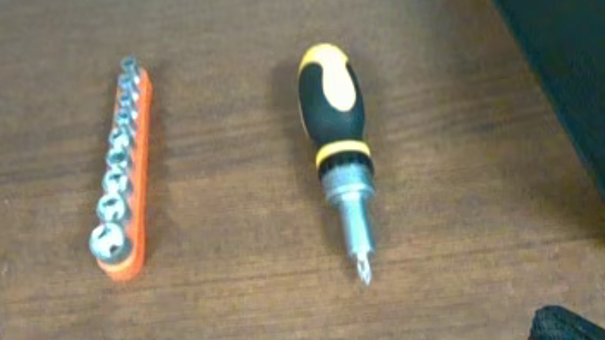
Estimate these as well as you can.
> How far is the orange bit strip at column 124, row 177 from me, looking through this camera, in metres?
about 0.251 m
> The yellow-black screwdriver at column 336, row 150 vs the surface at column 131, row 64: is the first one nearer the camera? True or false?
true
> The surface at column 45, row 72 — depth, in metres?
about 0.321 m
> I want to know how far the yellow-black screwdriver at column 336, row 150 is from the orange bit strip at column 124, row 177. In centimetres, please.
about 9.6 cm
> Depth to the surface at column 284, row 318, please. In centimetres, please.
about 22.9 cm
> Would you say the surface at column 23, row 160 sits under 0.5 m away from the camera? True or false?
true
